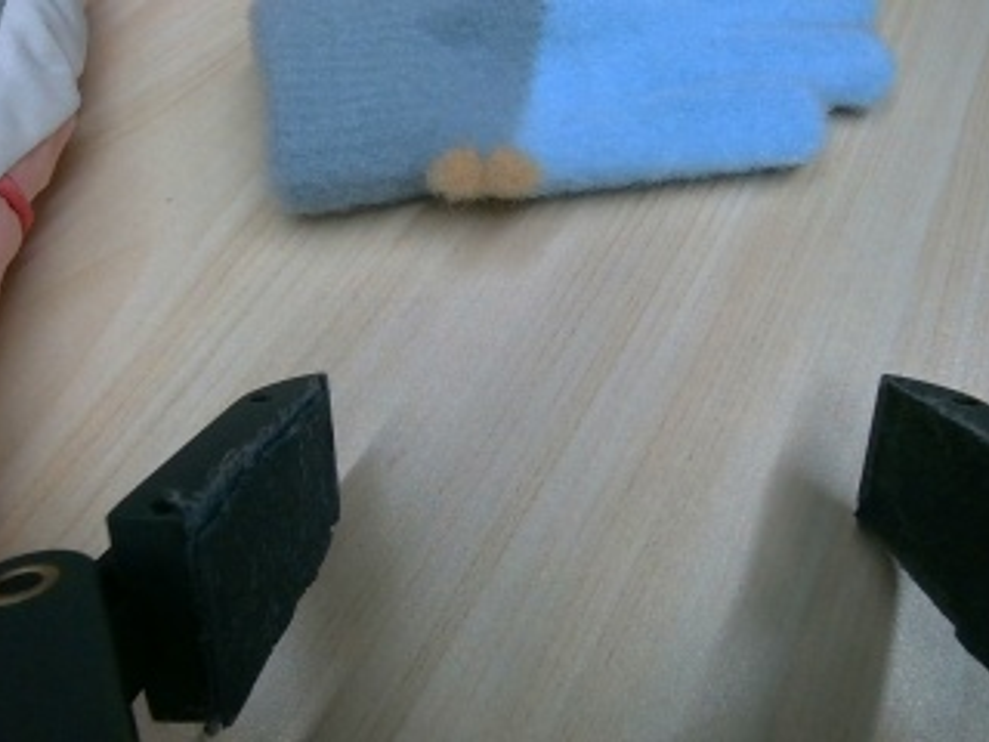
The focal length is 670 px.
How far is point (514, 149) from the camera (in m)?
0.124
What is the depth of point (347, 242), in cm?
12.7
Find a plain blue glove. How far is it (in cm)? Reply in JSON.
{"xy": [567, 85], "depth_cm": 13.3}
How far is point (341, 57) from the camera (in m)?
0.126
